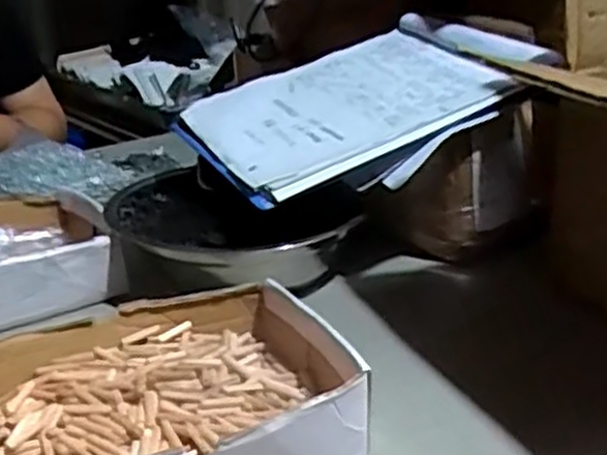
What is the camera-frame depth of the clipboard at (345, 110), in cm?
77.1
